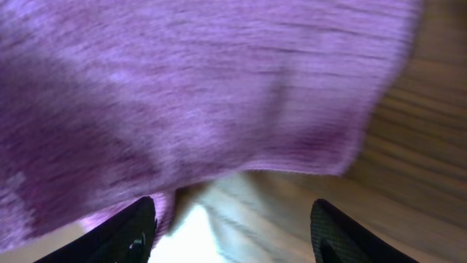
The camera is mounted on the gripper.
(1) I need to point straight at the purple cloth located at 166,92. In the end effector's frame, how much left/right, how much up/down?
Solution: 4.0 cm to the left and 3.2 cm up
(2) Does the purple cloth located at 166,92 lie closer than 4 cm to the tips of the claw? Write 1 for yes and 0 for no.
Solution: 0
